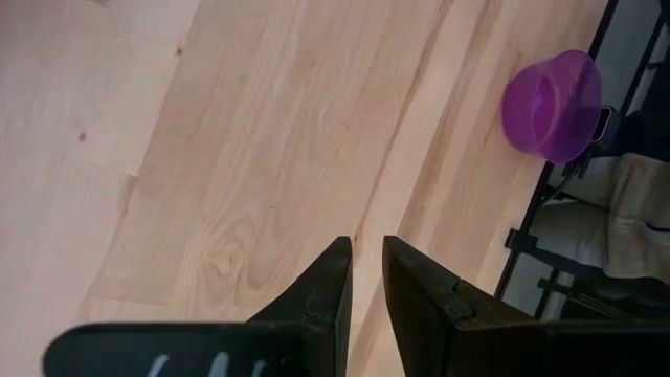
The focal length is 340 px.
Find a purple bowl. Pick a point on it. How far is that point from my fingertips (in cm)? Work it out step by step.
Where the fingertips would meet: at (369, 251), depth ≈ 11.0 cm
Purple bowl: at (552, 100), depth ≈ 40.4 cm
Forward = object depth − fingertip depth = 40.4 − 11.0 = 29.4 cm
Right of the fingertips ≈ 24.8 cm
Down from the fingertips ≈ -13.0 cm
Straight-line distance = √(forward² + right² + down²) = √(29.4² + 24.8² + (-13.0)²) = 40.6 cm
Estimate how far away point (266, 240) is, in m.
0.285
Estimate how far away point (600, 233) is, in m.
0.655
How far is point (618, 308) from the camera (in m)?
0.625
